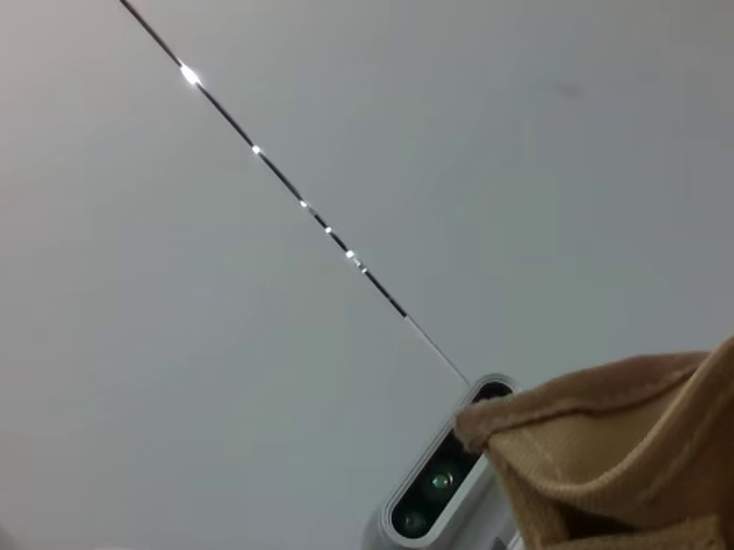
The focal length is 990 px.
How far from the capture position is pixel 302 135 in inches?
34.04

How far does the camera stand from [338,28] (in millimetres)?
884

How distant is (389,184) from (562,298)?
17.8cm

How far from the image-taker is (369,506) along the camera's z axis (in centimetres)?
79.8

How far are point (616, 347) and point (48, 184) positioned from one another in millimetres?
498

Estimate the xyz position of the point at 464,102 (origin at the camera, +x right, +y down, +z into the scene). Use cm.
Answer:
(8.5, -15.1, 86.7)

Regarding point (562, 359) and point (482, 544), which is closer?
point (482, 544)

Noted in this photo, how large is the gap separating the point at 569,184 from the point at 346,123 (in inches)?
7.86

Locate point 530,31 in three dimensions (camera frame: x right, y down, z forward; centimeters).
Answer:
(14.4, -21.4, 87.8)

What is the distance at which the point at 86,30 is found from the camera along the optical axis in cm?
88.8

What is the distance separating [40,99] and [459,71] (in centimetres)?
36.2

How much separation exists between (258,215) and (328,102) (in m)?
0.117

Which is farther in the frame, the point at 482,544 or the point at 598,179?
the point at 598,179

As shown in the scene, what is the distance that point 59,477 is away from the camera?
804 mm

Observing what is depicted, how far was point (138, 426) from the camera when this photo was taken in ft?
2.668

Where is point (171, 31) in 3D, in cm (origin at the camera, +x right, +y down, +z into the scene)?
(-17.0, -21.2, 88.6)

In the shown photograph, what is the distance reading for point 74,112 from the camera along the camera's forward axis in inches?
34.35

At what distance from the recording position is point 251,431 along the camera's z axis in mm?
812

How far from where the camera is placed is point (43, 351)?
82.7 cm

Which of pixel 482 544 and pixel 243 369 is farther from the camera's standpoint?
pixel 243 369

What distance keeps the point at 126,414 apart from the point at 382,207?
273mm
